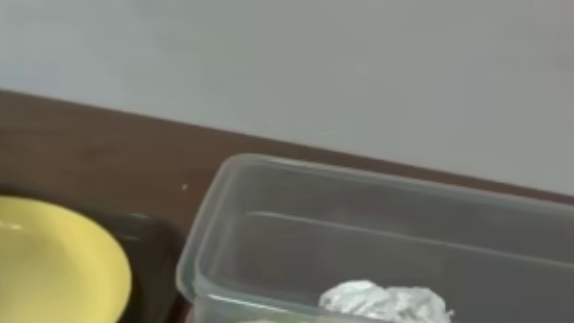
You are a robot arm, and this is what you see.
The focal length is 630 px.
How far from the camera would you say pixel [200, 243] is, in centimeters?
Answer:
26.3
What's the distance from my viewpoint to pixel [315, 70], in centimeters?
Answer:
60.0
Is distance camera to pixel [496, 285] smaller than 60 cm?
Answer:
yes
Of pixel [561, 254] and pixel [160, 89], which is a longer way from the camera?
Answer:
pixel [160, 89]
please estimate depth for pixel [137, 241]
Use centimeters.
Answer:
42.5
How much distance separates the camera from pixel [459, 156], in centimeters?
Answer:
61.6
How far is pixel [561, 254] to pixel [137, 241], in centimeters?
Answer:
26.5
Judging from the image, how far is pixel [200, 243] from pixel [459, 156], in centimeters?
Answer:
40.8
